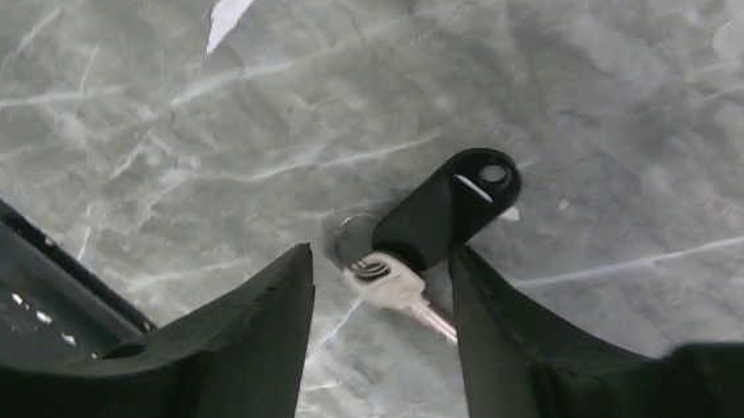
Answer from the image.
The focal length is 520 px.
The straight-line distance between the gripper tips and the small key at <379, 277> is 7 mm.
